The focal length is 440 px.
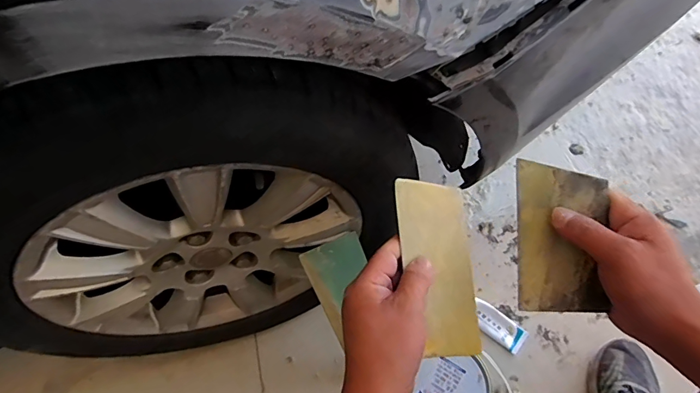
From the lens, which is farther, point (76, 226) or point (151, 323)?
point (151, 323)

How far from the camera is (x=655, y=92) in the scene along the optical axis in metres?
1.157

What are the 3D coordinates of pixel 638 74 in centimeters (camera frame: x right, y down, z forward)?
(79.2, -33.4, 119.4)

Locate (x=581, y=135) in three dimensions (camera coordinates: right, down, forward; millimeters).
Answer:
(590, -156, 1107)

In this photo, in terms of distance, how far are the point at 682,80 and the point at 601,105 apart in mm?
230

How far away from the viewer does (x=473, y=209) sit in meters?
1.017

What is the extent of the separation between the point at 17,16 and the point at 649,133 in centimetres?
126.6

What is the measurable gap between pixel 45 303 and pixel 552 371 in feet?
2.804

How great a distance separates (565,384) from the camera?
31.96 inches

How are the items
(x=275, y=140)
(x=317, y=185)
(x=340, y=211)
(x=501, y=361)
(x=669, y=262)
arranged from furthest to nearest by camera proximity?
(x=501, y=361)
(x=340, y=211)
(x=317, y=185)
(x=275, y=140)
(x=669, y=262)

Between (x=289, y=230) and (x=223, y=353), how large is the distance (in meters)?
0.404

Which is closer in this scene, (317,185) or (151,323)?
(317,185)

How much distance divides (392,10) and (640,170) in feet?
3.247

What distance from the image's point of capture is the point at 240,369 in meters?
0.891

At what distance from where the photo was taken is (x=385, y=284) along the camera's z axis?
365mm

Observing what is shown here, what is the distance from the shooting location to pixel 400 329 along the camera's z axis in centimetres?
33.1

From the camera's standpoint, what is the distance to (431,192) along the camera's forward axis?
432 millimetres

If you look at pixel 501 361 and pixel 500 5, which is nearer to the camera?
pixel 500 5

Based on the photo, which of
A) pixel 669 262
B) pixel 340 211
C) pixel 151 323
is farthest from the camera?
pixel 151 323

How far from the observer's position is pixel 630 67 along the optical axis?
1.208 meters

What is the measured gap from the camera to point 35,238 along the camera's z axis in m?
0.478

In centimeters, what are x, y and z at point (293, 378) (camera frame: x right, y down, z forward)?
(-11.3, 36.4, 86.9)

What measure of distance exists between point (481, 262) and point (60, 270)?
0.765 m
